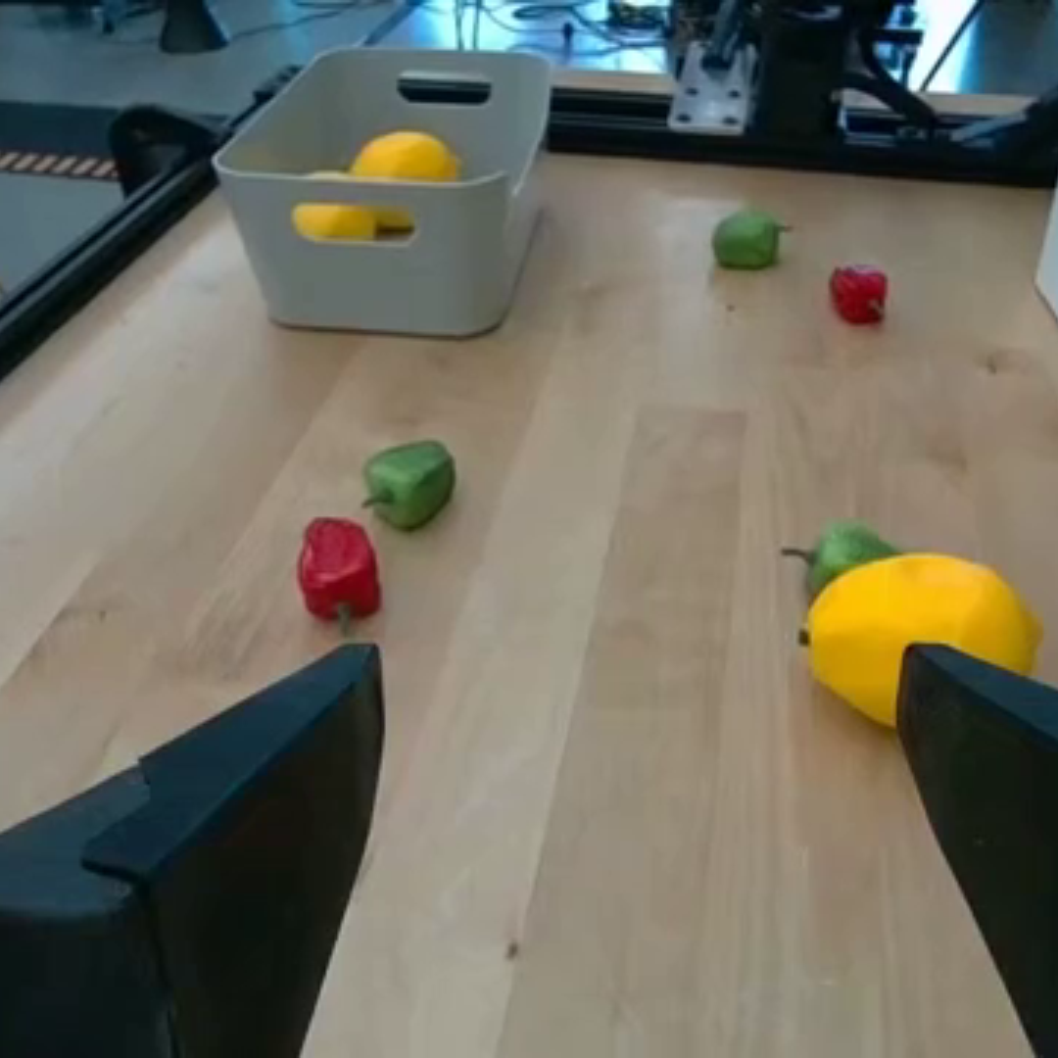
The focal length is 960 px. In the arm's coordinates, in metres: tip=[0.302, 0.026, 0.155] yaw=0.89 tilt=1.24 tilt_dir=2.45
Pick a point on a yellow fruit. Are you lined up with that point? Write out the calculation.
Yellow fruit: at (906, 601)
Going straight down, the gripper lands: below the picture
Error right in the picture: about 0.095 m
Error up in the picture: about 0.136 m
Picture right, in the arm's axes = (cos(yaw), sin(yaw)) = (cos(0.89), sin(0.89)) = (0.629, 0.777)
Picture up, in the arm's axes = (-sin(yaw), cos(yaw)) = (-0.777, 0.629)
Move = error right * picture right + error up * picture up = 0.095 * (0.629, 0.777) + 0.136 * (-0.777, 0.629) = (-0.046, 0.159) m
Target = tip + move = (0.302, 0.026) + (-0.046, 0.159) = (0.256, 0.185) m
Length of the move = sqrt((-0.046)^2 + 0.159^2) = 0.166 m
Lined up (within 0.02 m)? 0.166 >= 0.02, so no
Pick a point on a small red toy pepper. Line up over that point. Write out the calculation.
Small red toy pepper: at (336, 571)
Going straight down, the gripper lands: below the picture
Error right in the picture: about -0.085 m
Error up in the picture: about 0.173 m
Picture right, in the arm's axes = (cos(yaw), sin(yaw)) = (cos(0.89), sin(0.89)) = (0.629, 0.777)
Picture up, in the arm's axes = (-sin(yaw), cos(yaw)) = (-0.777, 0.629)
Move = error right * picture right + error up * picture up = -0.085 * (0.629, 0.777) + 0.173 * (-0.777, 0.629) = (-0.188, 0.043) m
Target = tip + move = (0.302, 0.026) + (-0.188, 0.043) = (0.114, 0.069) m
Length of the move = sqrt((-0.188)^2 + 0.043^2) = 0.193 m
Already lined up (within 0.02 m)? 0.193 >= 0.02, so no
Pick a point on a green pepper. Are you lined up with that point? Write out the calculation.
Green pepper: at (415, 468)
Going straight down, the gripper lands: below the picture
Error right in the picture: about -0.064 m
Error up in the picture: about 0.226 m
Picture right, in the arm's axes = (cos(yaw), sin(yaw)) = (cos(0.89), sin(0.89)) = (0.629, 0.777)
Picture up, in the arm's axes = (-sin(yaw), cos(yaw)) = (-0.777, 0.629)
Move = error right * picture right + error up * picture up = -0.064 * (0.629, 0.777) + 0.226 * (-0.777, 0.629) = (-0.216, 0.092) m
Target = tip + move = (0.302, 0.026) + (-0.216, 0.092) = (0.086, 0.118) m
Length of the move = sqrt((-0.216)^2 + 0.092^2) = 0.235 m
Lined up (within 0.02 m)? 0.235 >= 0.02, so no
